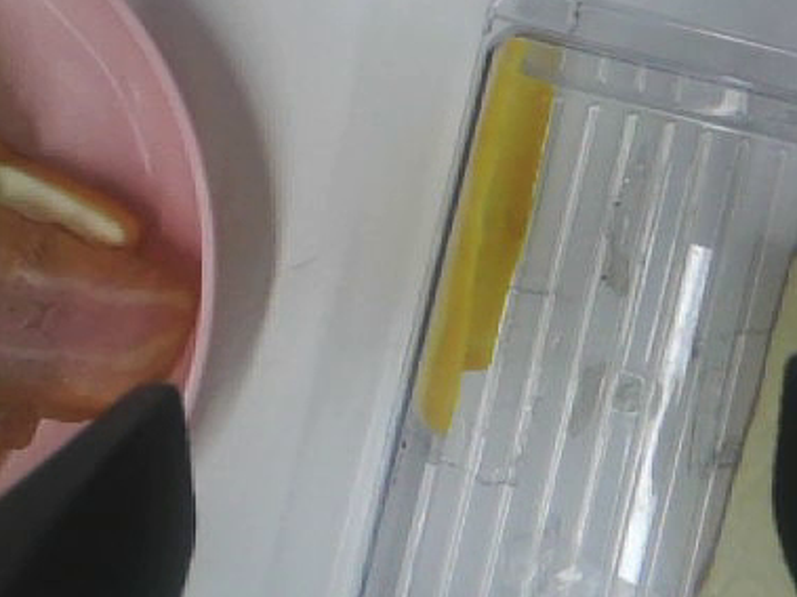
The fingertips will meet the plate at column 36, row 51 after a gripper-frame move of 11 centimeters to the left, 0 centimeters up and 16 centimeters forward.
